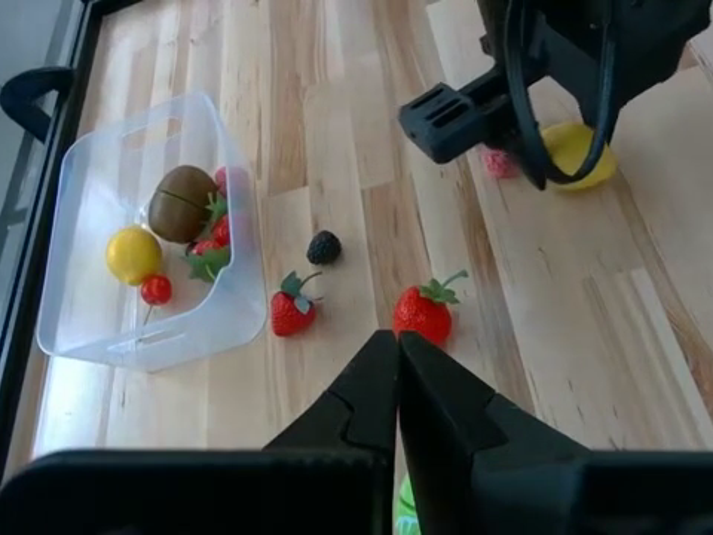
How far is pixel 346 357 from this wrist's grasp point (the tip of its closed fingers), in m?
0.226

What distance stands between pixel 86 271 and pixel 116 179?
0.087 metres

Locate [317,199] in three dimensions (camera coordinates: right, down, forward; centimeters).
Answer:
(-3.2, -5.6, 39.8)

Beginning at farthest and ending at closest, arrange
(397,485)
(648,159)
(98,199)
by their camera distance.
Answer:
(98,199) → (648,159) → (397,485)

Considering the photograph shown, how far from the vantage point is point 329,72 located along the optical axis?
46.2cm

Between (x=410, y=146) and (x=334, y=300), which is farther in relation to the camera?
(x=410, y=146)

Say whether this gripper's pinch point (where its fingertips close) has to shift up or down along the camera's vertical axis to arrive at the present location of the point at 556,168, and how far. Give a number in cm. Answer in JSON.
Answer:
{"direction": "up", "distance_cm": 7.6}

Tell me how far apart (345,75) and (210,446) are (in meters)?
0.341

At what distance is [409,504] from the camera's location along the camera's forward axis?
0.268m

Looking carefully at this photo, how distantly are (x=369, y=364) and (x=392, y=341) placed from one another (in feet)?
0.050

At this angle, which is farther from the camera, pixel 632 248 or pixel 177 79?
pixel 177 79

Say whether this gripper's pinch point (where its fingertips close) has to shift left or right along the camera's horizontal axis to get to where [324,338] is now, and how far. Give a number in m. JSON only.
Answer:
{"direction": "left", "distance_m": 0.034}

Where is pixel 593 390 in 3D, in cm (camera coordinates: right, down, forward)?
(13.8, 7.1, 27.6)

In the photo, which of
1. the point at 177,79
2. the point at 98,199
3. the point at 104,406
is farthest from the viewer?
the point at 177,79

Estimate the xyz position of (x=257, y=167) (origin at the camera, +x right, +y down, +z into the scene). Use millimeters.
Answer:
(-89, -90, 435)

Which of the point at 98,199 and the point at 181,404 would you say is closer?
the point at 181,404

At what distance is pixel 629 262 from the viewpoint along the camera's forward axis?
30.1 cm

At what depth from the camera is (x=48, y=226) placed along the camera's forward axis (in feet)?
1.530

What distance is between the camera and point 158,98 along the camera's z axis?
0.525m

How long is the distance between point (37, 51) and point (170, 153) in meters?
2.769

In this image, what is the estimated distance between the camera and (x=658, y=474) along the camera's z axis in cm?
3.5

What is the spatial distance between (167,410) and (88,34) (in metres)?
0.514

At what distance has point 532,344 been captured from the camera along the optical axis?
0.298 meters

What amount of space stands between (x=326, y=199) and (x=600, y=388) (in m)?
0.240

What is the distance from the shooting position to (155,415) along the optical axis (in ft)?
1.165

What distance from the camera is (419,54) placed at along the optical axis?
1.431ft

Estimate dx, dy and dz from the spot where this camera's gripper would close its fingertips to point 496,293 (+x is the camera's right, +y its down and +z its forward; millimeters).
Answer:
(82, -3, 210)
